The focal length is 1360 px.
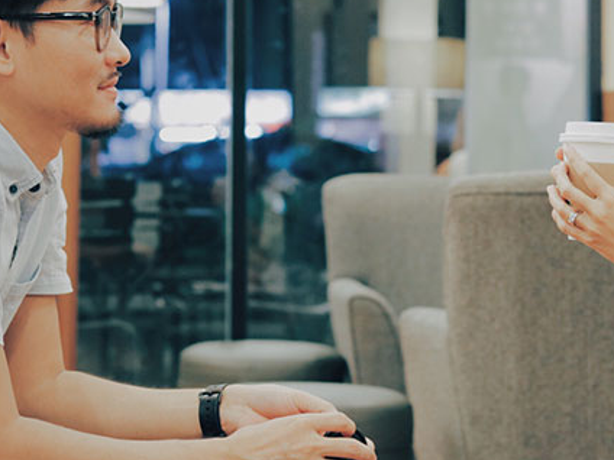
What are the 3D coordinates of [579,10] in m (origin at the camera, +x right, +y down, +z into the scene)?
(1.13, -0.91, 5.58)

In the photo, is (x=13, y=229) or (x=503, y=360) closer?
(x=13, y=229)

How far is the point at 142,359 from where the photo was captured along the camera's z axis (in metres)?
5.82

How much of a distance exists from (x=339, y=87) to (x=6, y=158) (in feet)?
13.8

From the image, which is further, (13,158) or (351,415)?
(351,415)

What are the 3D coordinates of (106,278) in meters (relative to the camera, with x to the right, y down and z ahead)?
(-0.84, 0.20, 5.76)

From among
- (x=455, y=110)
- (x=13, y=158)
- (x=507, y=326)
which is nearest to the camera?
(x=13, y=158)

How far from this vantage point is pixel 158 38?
5.72 m

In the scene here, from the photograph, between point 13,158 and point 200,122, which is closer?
point 13,158

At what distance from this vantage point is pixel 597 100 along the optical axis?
5.53m

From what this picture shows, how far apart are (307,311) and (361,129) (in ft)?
2.67

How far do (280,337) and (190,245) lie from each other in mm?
545

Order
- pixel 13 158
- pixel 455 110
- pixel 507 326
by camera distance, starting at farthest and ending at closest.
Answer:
1. pixel 455 110
2. pixel 507 326
3. pixel 13 158

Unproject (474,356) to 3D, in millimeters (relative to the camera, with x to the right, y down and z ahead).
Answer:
(336, 255, 2716)

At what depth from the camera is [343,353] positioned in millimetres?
4123

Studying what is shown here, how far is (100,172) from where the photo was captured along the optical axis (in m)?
5.77

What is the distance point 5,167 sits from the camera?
5.36 ft

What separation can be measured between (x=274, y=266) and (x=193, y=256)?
1.13 feet

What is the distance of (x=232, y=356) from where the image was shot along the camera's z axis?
3802mm

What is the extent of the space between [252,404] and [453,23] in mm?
4212

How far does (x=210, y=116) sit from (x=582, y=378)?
3274 mm

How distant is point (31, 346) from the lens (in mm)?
1792

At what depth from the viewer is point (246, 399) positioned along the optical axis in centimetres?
173
